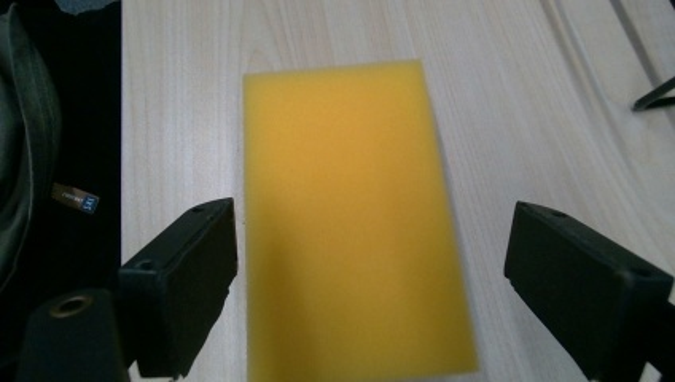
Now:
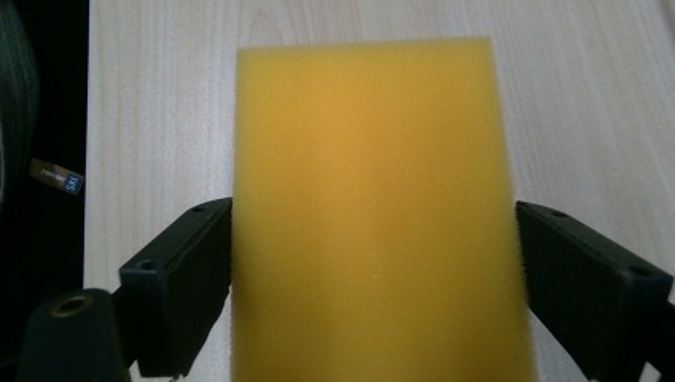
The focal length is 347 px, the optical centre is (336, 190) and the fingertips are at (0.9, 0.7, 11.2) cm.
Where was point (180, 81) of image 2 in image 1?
[195, 106]
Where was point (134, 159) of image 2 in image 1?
[160, 168]
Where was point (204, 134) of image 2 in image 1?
[215, 145]
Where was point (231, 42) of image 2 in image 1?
[234, 72]
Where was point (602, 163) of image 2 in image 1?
[524, 160]
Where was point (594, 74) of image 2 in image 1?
[510, 85]
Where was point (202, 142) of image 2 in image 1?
[214, 151]
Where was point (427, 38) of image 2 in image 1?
[378, 62]
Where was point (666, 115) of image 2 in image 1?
[564, 113]
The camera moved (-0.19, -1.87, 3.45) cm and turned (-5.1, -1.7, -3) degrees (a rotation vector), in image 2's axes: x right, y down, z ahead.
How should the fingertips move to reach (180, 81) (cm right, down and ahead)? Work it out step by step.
In image 1: (195, 106)
Lens distortion: small
Without the rotation = (195, 106) rotated by (5.1, 1.7, 3) degrees = (209, 66)
Shift in x = 209 - 180 = 29 px
Pixels from centre = 209 - 336 = -127 px
Depth = (focal length * move right - pixels from centre * move ahead) / shift = (347 * (-0.19) - (-127) * 3.45) / 29 = (-65.93 - (-438.15)) / 29 = 372.22 / 29 = 12.8 cm
Right of the camera = (x - centre x) * depth / focal length = (180 - 336) * 12.8 / 347 = -5.8 cm
Down from the camera = (y - centre y) * depth / focal length = (81 - 190) * 12.8 / 347 = -4.0 cm
Offset = (right, down, depth) - fingertips = (-5.8, -4.0, 12.8) - (0.9, 0.7, 11.2) = (-6.7, -4.7, 1.6) cm
Between the fingers? no
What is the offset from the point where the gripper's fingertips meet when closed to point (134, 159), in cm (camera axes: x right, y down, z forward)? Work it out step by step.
In image 1: (160, 168)
Lens distortion: small
Without the rotation = (160, 168) rotated by (5.1, 1.7, 3) degrees = (173, 128)
Shift in x = 173 - 134 = 39 px
Pixels from centre = 173 - 336 = -163 px
Depth = (focal length * move right - pixels from centre * move ahead) / shift = (347 * (-0.19) - (-163) * 3.45) / 39 = (-65.93 - (-562.35)) / 39 = 496.42 / 39 = 12.7 cm
Right of the camera = (x - centre x) * depth / focal length = (134 - 336) * 12.7 / 347 = -7.4 cm
Down from the camera = (y - centre y) * depth / focal length = (159 - 190) * 12.7 / 347 = -1.1 cm
Offset = (right, down, depth) - fingertips = (-7.4, -1.1, 12.7) - (0.9, 0.7, 11.2) = (-8.3, -1.8, 1.5) cm
Between the fingers? no
